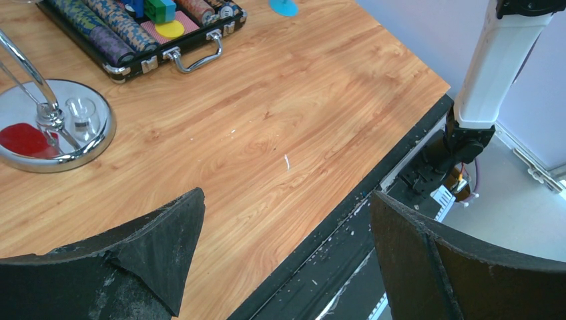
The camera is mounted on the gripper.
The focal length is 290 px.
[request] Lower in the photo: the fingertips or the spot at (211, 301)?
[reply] In the photo, the spot at (211, 301) appears lower than the fingertips.
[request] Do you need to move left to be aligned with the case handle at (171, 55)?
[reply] Yes
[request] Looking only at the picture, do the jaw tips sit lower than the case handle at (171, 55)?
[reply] Yes.
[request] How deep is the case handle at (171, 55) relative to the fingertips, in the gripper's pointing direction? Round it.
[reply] About 14 inches along the axis.
